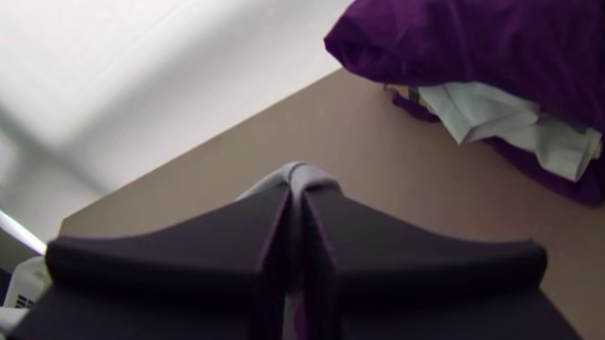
(1) farther from camera: pixel (549,10) or pixel (566,280)?
Solution: pixel (566,280)
(2) farther from camera: pixel (133,112) or pixel (531,147)?
Solution: pixel (133,112)
(3) farther from camera: pixel (355,108) or pixel (5,96)?
Solution: pixel (5,96)
(4) camera to pixel (159,126) distance pls
A rough figure will do.
Solution: around 69 centimetres
